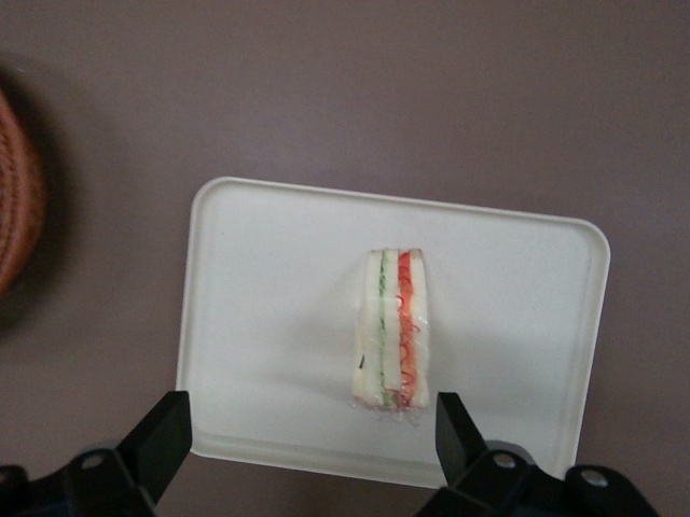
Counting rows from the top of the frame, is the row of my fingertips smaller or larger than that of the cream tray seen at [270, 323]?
Larger.
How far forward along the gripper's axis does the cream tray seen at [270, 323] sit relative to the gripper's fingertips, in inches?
8.8 in.
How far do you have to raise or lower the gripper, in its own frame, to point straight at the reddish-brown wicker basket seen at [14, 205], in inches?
Up by 2.8 in.
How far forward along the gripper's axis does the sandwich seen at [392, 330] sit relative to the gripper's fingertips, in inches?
7.4 in.
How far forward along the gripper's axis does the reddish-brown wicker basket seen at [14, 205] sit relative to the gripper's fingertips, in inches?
7.6 in.
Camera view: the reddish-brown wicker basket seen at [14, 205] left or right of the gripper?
Left.
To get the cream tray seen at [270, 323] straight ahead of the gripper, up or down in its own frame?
Down.
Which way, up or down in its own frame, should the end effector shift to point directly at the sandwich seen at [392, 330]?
Down.
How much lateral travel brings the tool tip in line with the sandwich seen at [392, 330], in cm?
Right by 5.1 cm.
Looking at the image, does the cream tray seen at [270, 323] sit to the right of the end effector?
No.
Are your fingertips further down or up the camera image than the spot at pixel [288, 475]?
Up.
